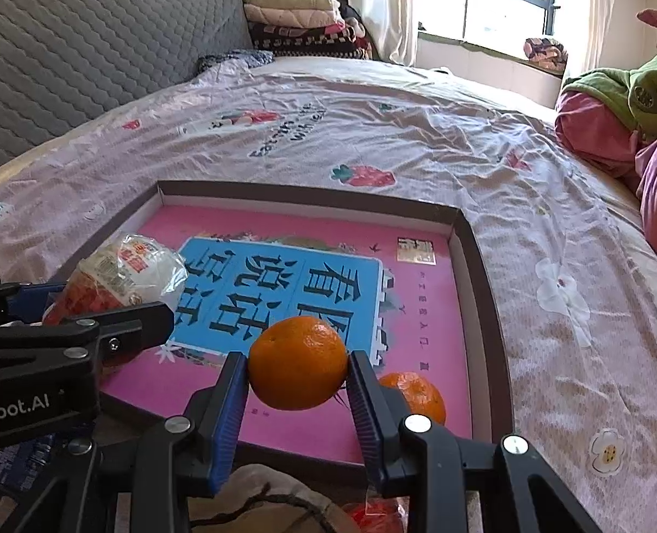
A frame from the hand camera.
Prompt: Is the spot at column 71, row 306 more than 6cm from where the picture was taken?
Response: yep

Prompt: how far away is the spot at column 57, row 311 from the camera in this shot
Reply in plain English.
Response: The camera's distance to the spot at column 57, row 311 comes out to 11.1cm.

Prompt: Relative to the camera, is the spot at column 514, row 112 farther off than the spot at column 200, row 325?
Response: yep

